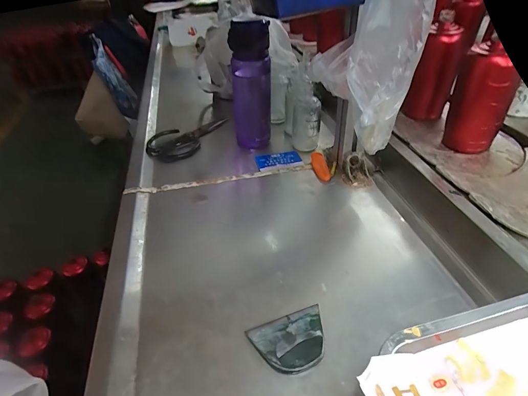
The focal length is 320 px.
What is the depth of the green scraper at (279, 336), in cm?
33.2
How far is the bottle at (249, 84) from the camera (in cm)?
59.3
